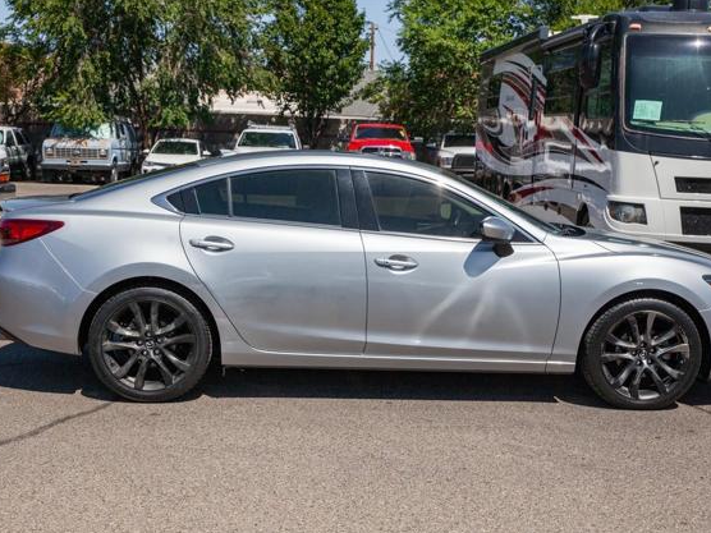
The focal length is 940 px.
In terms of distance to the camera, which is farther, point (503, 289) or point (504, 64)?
point (504, 64)

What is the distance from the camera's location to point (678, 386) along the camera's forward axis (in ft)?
19.2

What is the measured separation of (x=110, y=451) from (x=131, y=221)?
4.93 ft

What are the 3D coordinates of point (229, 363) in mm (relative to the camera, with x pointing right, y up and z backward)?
(-776, -599, -5781)

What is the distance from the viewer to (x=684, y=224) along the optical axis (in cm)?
1011

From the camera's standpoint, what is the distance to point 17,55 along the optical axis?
105 ft

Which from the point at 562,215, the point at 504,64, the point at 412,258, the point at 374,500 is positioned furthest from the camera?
the point at 504,64

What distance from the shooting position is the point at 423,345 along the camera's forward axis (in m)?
5.73

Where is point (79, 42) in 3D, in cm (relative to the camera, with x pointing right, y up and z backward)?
(-886, 720, -3028)

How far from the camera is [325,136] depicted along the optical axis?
48074 millimetres

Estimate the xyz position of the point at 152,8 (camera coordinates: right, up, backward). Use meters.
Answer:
(-6.48, 8.26, -30.07)

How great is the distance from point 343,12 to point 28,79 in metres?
16.4

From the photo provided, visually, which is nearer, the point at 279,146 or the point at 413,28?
the point at 279,146

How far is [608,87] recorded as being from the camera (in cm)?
1055

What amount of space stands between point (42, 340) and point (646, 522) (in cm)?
365

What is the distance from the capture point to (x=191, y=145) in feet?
92.6

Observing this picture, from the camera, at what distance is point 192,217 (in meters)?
5.77

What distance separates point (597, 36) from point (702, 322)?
572cm

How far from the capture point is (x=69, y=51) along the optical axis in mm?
30516

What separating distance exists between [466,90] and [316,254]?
35.3 m

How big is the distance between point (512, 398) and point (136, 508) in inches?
110

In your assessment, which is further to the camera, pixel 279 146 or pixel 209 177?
pixel 279 146

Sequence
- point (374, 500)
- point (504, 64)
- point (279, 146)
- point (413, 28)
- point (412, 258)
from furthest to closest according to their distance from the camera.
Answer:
point (413, 28)
point (279, 146)
point (504, 64)
point (412, 258)
point (374, 500)
